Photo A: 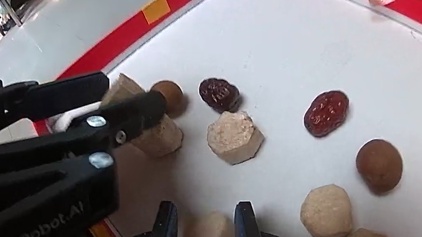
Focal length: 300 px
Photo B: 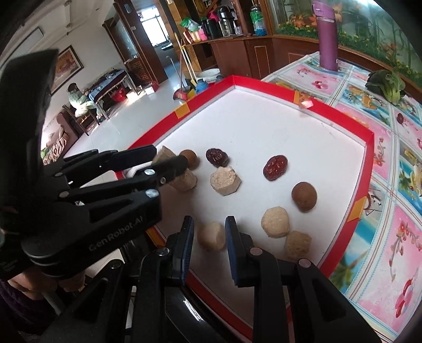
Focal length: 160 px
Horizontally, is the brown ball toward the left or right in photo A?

right

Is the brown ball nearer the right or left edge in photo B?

right

